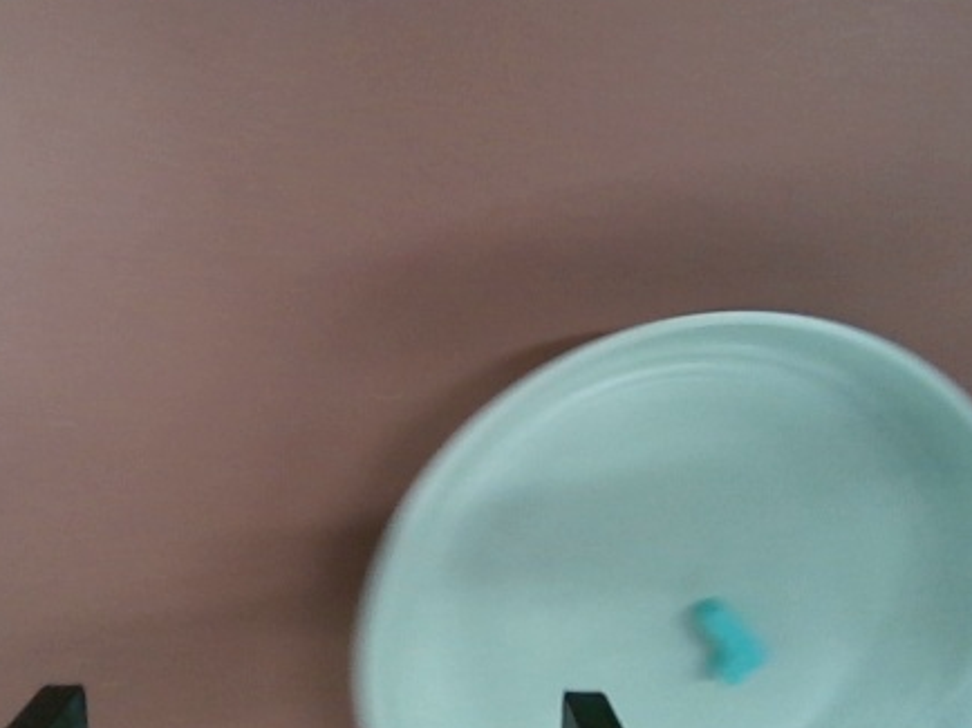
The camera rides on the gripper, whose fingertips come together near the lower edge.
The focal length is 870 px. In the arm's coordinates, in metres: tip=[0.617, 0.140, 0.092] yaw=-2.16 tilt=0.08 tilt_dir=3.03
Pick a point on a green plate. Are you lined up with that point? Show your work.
Green plate: at (608, 509)
Going straight down, the gripper lands at: (337, 540)
Offset right in the image ≈ 0.080 m
Offset up in the image ≈ 0.009 m
Image right, in the arm's axes = (cos(yaw), sin(yaw)) = (cos(-2.16), sin(-2.16)) = (-0.556, -0.831)
Image up, in the arm's axes = (-sin(yaw), cos(yaw)) = (0.831, -0.556)
Move = offset right × image right + offset up × image up = 0.080 × (-0.556, -0.831) + 0.009 × (0.831, -0.556) = (-0.037, -0.071) m
Target = tip + move = (0.617, 0.140) + (-0.037, -0.071) = (0.580, 0.069) m
Distance to move = √((-0.037)² + (-0.071)²) = 0.080 m
Lined up (within 0.02 m)? 0.080 ≥ 0.02, so no
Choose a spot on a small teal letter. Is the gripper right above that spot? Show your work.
Small teal letter: at (731, 641)
Going straight down, the gripper lands at: (337, 540)
Offset right in the image ≈ 0.119 m
Offset up in the image ≈ -0.034 m
Image right, in the arm's axes = (cos(yaw), sin(yaw)) = (cos(-2.16), sin(-2.16)) = (-0.556, -0.831)
Image up, in the arm's axes = (-sin(yaw), cos(yaw)) = (0.831, -0.556)
Move = offset right × image right + offset up × image up = 0.119 × (-0.556, -0.831) + (-0.034) × (0.831, -0.556) = (-0.094, -0.080) m
Target = tip + move = (0.617, 0.140) + (-0.094, -0.080) = (0.523, 0.060) m
Distance to move = √((-0.094)² + (-0.080)²) = 0.123 m
Lined up (within 0.02 m)? 0.123 ≥ 0.02, so no
